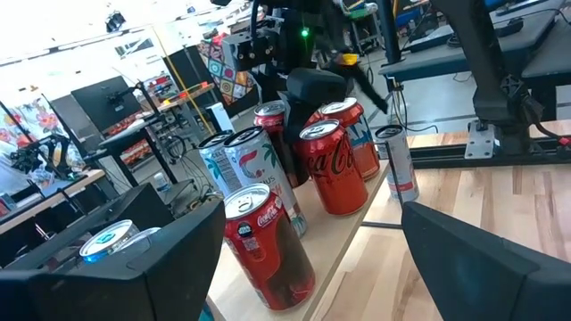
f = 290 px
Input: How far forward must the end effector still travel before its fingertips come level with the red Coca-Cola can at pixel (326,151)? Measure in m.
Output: The red Coca-Cola can at pixel (326,151): 0.241 m.
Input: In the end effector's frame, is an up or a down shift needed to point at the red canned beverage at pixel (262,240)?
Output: For pointing at the red canned beverage at pixel (262,240), the required vertical shift in the end effector's frame is down.
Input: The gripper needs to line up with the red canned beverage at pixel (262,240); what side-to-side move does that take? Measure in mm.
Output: For the red canned beverage at pixel (262,240): 33 mm to the left.
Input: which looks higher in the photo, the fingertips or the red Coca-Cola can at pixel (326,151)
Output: The red Coca-Cola can at pixel (326,151) is higher in the photo.
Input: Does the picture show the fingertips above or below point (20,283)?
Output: The fingertips appear above point (20,283) in the picture.
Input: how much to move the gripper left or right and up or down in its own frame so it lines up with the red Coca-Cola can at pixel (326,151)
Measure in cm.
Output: In the gripper's own frame, pointing the fingers straight at the red Coca-Cola can at pixel (326,151) calls for a shift of 3.5 cm to the right and 5.1 cm down.
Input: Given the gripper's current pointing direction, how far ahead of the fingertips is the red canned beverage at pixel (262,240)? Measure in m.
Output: 0.120 m from the fingertips.
